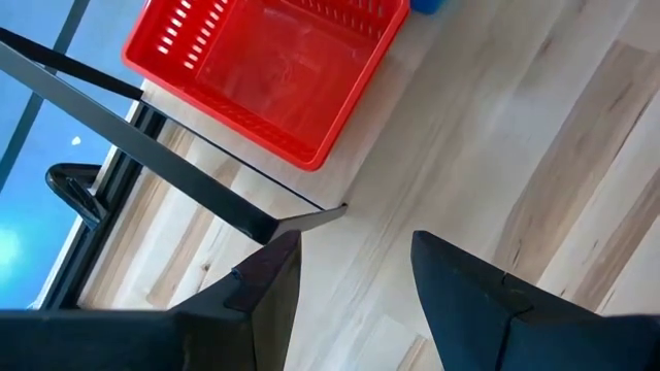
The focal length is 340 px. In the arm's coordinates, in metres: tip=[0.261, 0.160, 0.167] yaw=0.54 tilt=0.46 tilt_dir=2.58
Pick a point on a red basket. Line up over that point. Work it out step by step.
Red basket: at (266, 61)
Spot straight below the gripper: (393, 223)
Offset right in the picture ≈ -0.093 m
Offset up in the picture ≈ 0.130 m
Picture right, in the arm's axes = (cos(yaw), sin(yaw)) = (cos(0.54), sin(0.54)) = (0.858, 0.514)
Picture up, in the arm's axes = (-sin(yaw), cos(yaw)) = (-0.514, 0.858)
Move = offset right × picture right + offset up × picture up = -0.093 × (0.858, 0.514) + 0.130 × (-0.514, 0.858) = (-0.147, 0.064) m
Goal = tip + move = (0.261, 0.160) + (-0.147, 0.064) = (0.114, 0.224) m
Length of the move = √((-0.147)² + 0.064²) = 0.160 m
Lined up to begin with (within 0.02 m)? 0.160 ≥ 0.02, so no
